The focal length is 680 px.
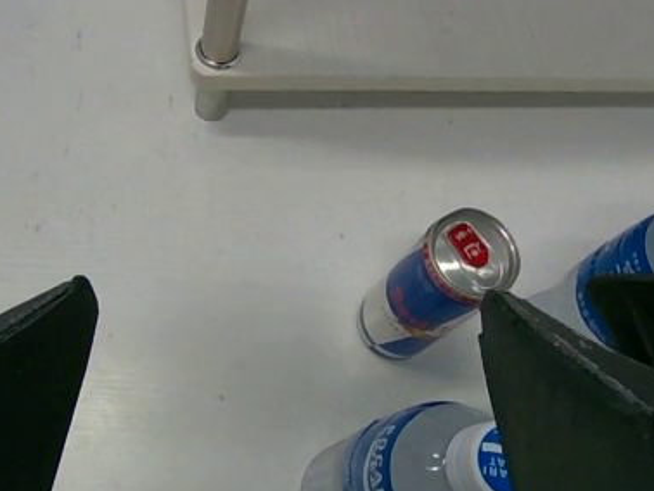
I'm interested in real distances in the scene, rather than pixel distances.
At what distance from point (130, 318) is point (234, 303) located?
0.222ft

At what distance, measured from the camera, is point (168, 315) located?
0.44m

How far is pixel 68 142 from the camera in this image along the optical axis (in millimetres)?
468

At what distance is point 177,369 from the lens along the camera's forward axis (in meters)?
0.43

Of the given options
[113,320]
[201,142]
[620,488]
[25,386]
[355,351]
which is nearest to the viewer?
[620,488]

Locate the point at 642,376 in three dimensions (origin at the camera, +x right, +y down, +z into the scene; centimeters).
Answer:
(4.5, 1.9, 9.8)

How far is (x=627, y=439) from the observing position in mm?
83

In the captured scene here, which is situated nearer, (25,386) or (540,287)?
(25,386)

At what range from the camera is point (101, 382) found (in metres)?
0.41

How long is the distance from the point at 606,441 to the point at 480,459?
157 millimetres

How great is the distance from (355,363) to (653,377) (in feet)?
1.20

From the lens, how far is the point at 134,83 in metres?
0.50

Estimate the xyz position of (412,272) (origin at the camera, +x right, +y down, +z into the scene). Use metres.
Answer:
(0.046, 0.014, 0.371)

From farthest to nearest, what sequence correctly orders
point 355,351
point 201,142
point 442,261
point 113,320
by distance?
point 201,142
point 355,351
point 113,320
point 442,261

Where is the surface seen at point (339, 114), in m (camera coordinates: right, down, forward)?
(0.010, -0.103, 0.533)

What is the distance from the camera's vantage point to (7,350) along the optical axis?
10.8 cm

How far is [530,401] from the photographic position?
12.0 cm

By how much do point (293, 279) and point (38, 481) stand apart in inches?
13.75

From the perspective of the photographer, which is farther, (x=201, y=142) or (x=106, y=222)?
(x=201, y=142)

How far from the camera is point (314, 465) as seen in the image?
1.346 ft

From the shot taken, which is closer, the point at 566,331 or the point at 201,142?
the point at 566,331

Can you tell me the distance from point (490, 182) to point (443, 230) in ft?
0.66

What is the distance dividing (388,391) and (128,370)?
0.17 m
